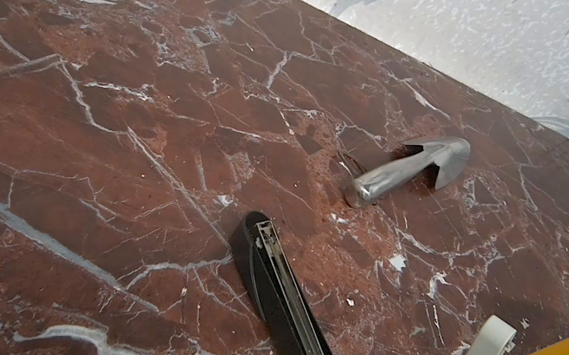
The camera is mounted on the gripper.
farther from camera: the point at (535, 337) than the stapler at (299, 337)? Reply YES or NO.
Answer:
YES.
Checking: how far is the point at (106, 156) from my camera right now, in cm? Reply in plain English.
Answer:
27.6 centimeters from the camera.
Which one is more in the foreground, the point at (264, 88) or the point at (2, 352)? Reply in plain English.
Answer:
I'd say the point at (2, 352).
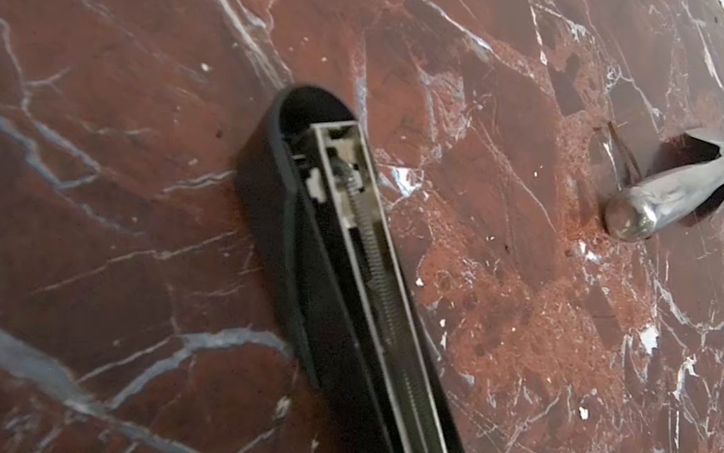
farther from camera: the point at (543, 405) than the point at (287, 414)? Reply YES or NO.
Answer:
YES.
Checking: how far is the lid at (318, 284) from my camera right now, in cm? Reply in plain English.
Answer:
11.8 centimeters from the camera.
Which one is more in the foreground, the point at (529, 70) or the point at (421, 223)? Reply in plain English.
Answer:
I'd say the point at (421, 223).
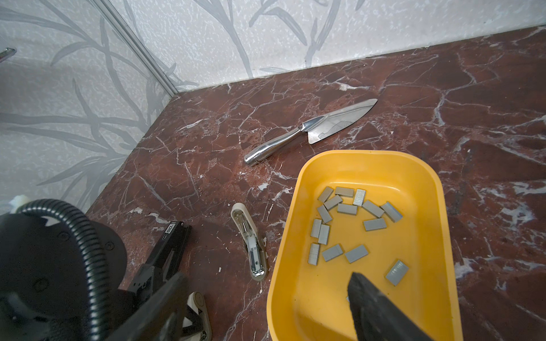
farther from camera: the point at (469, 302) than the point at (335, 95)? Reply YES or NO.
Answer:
NO.
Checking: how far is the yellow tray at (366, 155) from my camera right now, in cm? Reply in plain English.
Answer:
27.2 centimeters from the camera.
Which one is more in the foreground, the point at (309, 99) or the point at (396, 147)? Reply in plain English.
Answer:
I'd say the point at (396, 147).
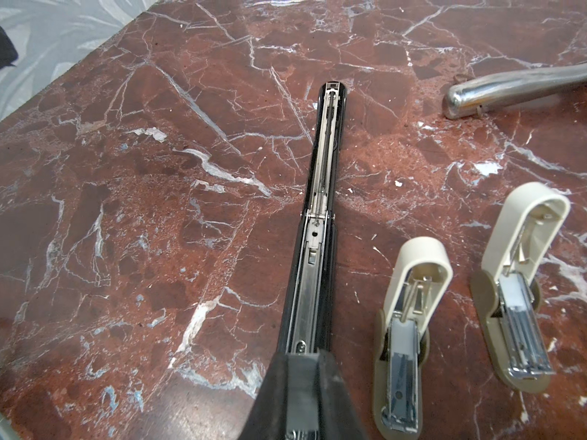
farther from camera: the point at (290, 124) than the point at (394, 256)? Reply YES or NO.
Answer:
YES.
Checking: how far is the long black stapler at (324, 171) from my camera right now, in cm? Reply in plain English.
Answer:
20.2 centimeters from the camera.
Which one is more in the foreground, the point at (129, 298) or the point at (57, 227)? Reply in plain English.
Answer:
I'd say the point at (129, 298).
